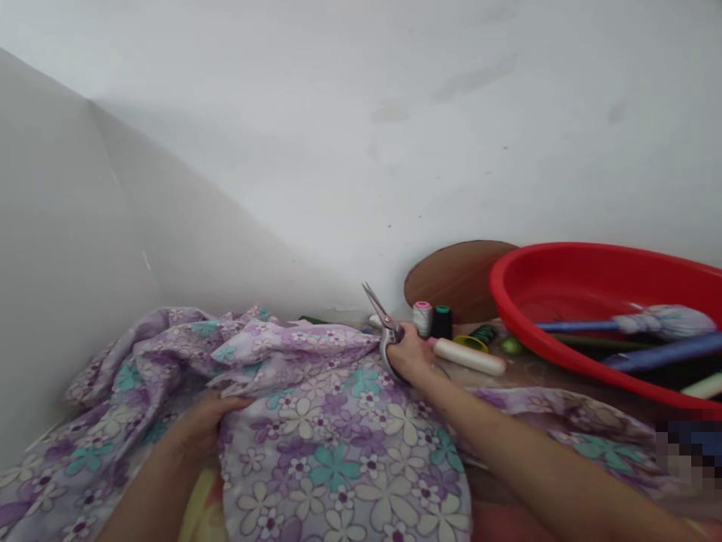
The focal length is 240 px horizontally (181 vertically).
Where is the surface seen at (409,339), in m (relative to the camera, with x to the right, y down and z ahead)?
(0.072, 0.146, 0.408)

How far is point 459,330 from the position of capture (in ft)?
2.012

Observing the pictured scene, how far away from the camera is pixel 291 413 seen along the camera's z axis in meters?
0.312

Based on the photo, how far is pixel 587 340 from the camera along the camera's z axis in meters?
0.503

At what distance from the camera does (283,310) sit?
2.264ft

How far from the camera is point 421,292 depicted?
0.607 m

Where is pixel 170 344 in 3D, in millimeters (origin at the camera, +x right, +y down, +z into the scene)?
(-341, 179, 361)

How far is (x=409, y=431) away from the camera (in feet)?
1.059

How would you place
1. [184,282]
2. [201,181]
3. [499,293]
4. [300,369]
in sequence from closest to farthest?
[300,369], [499,293], [201,181], [184,282]

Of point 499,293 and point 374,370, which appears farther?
point 499,293

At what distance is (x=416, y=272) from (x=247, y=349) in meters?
0.418

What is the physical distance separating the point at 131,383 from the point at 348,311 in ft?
1.666

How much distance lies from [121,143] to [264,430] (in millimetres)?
846

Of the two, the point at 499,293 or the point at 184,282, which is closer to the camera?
the point at 499,293

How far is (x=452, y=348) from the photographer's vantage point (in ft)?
1.689

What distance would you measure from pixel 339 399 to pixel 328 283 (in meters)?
0.362

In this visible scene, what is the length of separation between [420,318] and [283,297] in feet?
1.209

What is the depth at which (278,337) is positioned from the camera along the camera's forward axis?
0.343 metres

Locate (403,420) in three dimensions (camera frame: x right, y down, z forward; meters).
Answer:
(0.052, 0.262, 0.335)

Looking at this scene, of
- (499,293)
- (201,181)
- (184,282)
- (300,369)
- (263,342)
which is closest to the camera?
(263,342)

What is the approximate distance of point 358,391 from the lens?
0.359 meters

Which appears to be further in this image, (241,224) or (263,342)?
(241,224)

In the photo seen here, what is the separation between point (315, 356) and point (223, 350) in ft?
0.523
